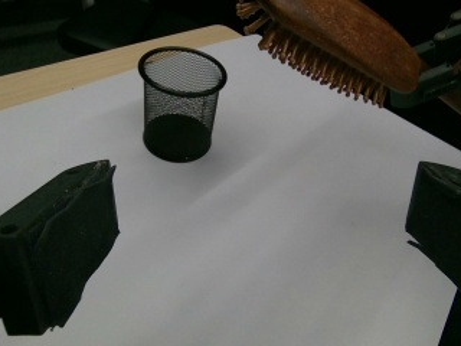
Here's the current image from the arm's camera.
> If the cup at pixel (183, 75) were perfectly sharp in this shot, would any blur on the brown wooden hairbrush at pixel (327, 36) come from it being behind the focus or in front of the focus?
in front of the focus
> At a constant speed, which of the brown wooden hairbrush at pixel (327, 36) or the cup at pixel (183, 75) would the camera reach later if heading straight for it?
the cup
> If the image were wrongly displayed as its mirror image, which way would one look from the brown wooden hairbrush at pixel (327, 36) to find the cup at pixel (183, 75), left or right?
right
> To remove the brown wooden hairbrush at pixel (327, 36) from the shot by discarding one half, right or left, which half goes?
right
